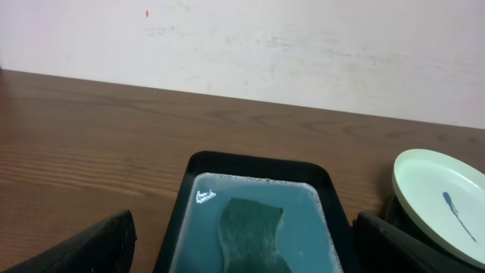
Determine if the small round pale mint plate at pixel (438, 185) is positioned left of the end effector. Return a boolean.
false
How far is the green sponge at pixel (250, 219) from my fingertips? Tell me briefly.
Something like 186 mm.
Find the depth of the small round pale mint plate at pixel (438, 185). Answer in a sentence.
The depth is 365 mm.
